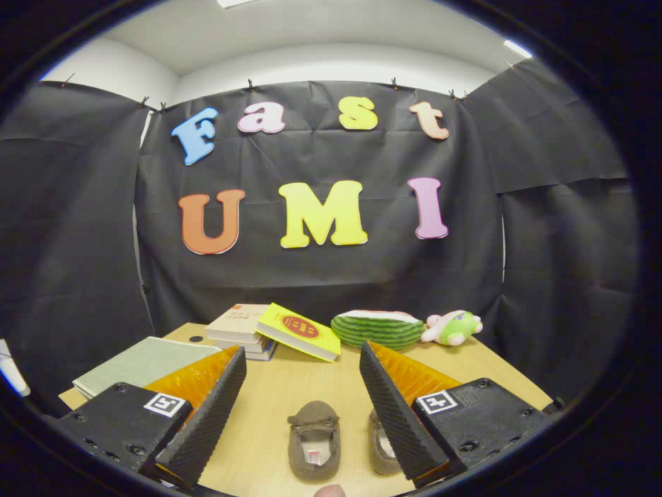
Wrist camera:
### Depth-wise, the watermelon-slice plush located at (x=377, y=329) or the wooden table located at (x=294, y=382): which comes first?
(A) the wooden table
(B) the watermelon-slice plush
(A) the wooden table

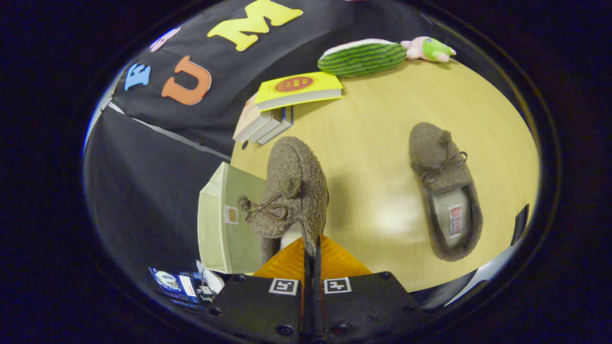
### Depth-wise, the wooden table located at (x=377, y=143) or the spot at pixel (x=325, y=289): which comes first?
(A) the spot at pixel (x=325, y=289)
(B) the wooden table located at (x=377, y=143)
(A) the spot at pixel (x=325, y=289)

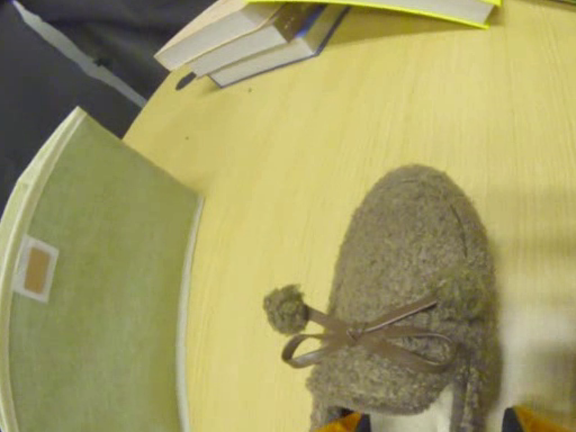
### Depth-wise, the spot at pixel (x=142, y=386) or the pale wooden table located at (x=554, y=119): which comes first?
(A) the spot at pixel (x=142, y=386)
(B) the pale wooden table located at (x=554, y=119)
(B) the pale wooden table located at (x=554, y=119)

